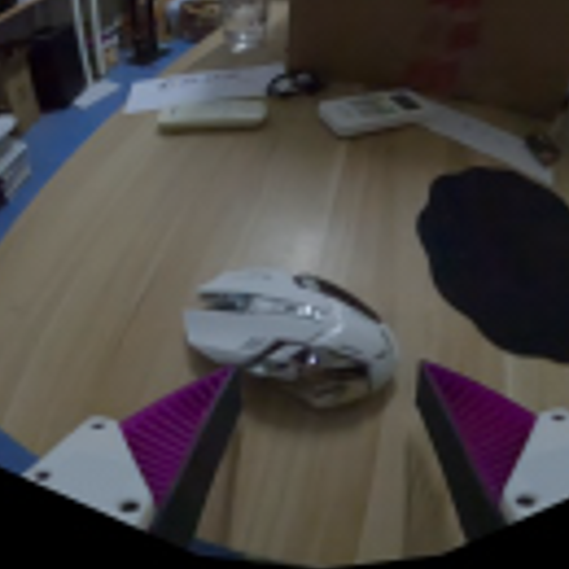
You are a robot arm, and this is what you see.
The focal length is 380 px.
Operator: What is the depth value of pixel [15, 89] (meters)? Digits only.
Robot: 1.444
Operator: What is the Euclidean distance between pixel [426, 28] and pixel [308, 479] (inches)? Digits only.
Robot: 18.8
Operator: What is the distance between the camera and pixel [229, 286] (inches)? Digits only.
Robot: 9.1
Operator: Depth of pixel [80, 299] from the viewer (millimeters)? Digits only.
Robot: 254
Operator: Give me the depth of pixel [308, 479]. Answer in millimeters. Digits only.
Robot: 192
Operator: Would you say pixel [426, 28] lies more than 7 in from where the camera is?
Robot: Yes.
